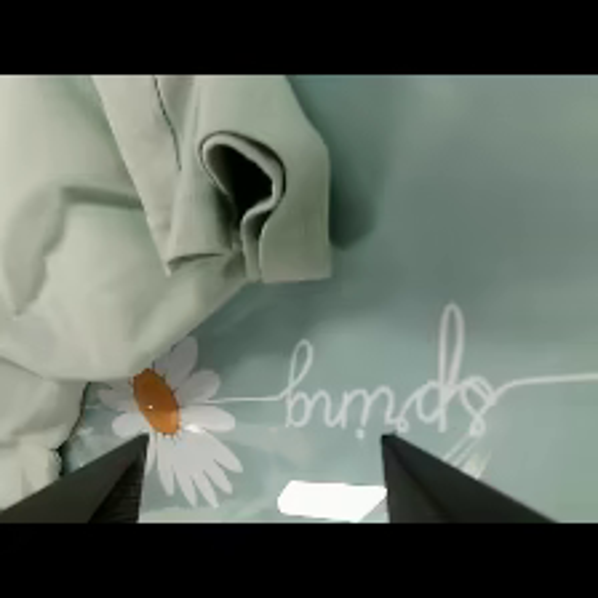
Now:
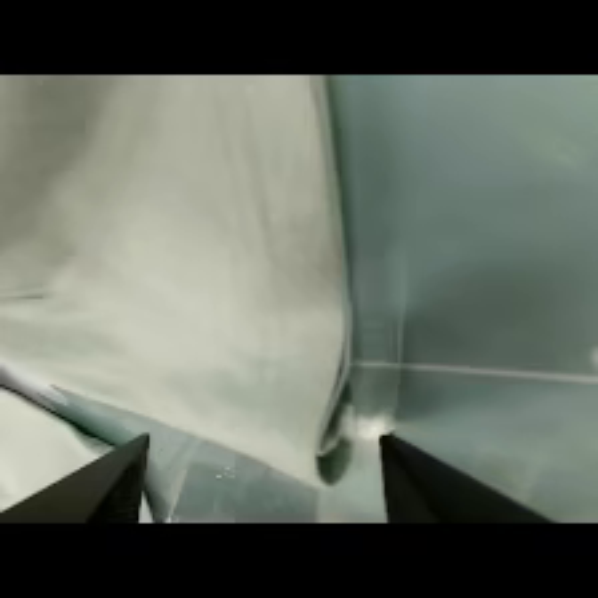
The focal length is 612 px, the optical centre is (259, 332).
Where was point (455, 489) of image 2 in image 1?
on the gripper
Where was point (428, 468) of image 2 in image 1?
on the gripper
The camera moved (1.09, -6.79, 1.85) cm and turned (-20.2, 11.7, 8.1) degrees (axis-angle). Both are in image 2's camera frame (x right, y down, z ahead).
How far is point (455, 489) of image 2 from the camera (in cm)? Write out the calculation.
Match in image 1: it moves with the camera, so can't triangulate
Depth ≈ 15.0 cm
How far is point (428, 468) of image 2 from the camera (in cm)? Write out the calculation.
Match in image 1: it moves with the camera, so can't triangulate
Depth ≈ 16.4 cm
